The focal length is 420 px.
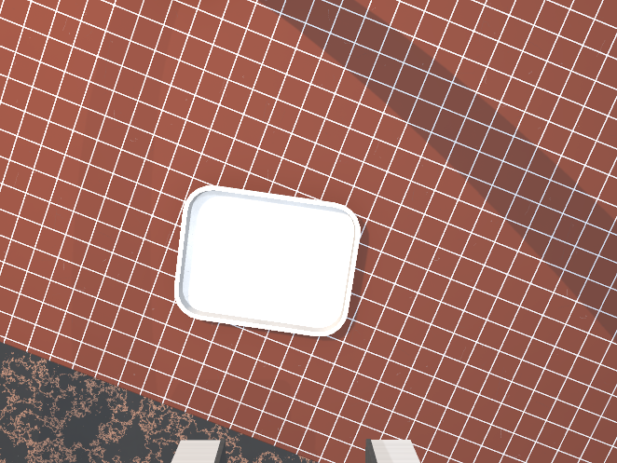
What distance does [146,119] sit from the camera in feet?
1.243

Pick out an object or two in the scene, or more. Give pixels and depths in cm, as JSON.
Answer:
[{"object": "tray", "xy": [266, 260], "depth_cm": 38.9}]

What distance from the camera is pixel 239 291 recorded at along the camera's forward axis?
39.2 centimetres

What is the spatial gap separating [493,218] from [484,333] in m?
0.110

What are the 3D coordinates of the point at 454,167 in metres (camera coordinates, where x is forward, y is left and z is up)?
(0.386, -0.134, 0.059)

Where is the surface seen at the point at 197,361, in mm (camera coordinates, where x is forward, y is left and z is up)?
(402, 109, -127)

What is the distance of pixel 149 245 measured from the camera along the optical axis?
0.390 metres

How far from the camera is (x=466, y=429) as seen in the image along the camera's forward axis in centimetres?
41.0

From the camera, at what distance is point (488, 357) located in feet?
1.324

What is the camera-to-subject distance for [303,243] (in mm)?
388

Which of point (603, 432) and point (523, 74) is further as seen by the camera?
point (603, 432)

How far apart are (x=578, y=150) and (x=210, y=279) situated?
359 mm

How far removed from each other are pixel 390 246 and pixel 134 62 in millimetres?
288

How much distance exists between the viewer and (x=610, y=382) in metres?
0.407

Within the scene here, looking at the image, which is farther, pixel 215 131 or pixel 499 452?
pixel 499 452

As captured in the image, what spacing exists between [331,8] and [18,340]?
431 mm

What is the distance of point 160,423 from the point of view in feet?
3.584
